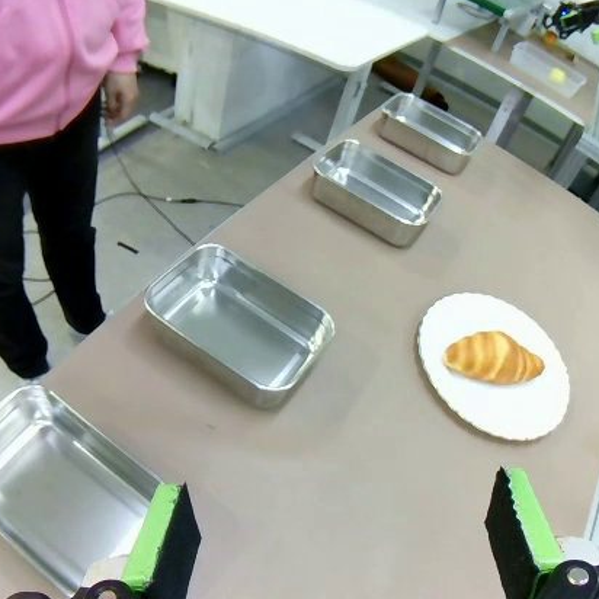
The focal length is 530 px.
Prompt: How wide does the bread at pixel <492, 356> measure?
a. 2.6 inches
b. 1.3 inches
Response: a

